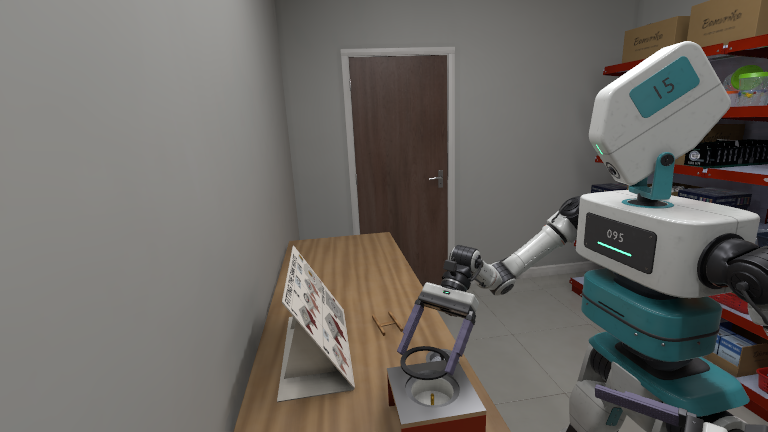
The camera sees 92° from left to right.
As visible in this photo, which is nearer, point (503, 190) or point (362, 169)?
point (362, 169)

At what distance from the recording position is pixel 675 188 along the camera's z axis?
2.574 metres

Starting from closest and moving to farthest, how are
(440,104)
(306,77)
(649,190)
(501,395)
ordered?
(649,190) < (501,395) < (306,77) < (440,104)

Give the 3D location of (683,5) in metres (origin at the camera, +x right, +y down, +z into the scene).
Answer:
(2.194, -1.542, 2.743)

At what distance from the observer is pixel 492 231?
133.91 inches

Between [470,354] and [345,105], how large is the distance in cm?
203.0

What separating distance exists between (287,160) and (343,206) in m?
0.652

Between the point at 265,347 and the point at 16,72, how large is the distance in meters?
0.968

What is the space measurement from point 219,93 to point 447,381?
945mm

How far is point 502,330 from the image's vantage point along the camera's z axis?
2.710 metres

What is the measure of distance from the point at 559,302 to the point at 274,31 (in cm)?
298.2

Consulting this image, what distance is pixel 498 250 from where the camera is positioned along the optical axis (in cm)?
345.7

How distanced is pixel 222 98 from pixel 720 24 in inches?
102.69

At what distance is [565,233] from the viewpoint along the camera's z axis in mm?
1100

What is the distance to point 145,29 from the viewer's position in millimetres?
617

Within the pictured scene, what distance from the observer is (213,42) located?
1.017m

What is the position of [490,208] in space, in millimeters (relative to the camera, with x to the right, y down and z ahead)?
(951, -67, 3345)

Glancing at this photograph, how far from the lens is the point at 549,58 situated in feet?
10.196

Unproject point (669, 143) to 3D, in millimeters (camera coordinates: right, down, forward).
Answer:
(619, -157, 811)

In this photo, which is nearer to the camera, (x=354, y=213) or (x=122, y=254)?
(x=122, y=254)

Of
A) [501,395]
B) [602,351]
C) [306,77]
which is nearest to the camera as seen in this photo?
[602,351]

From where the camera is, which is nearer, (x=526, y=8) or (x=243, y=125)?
(x=243, y=125)

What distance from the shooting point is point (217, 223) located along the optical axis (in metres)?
0.918
